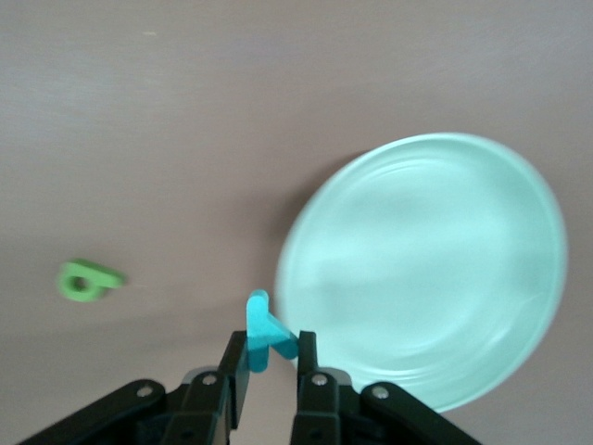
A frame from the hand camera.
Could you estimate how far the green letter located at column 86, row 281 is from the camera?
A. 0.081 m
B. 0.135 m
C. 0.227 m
C
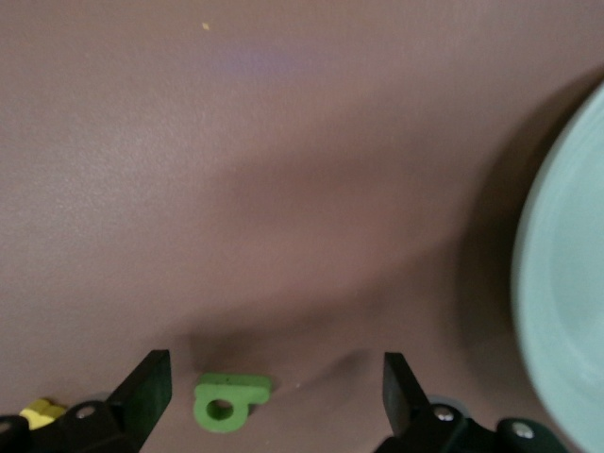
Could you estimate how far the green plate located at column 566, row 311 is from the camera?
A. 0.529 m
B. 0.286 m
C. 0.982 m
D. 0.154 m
D
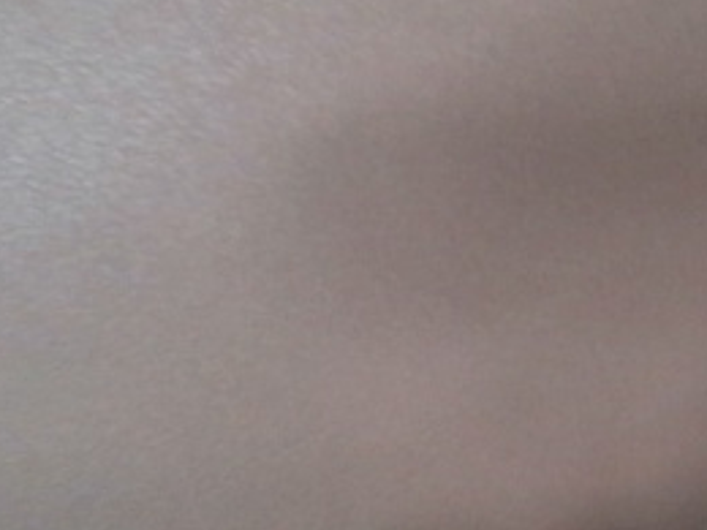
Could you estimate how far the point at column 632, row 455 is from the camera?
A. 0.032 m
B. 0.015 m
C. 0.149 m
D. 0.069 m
C
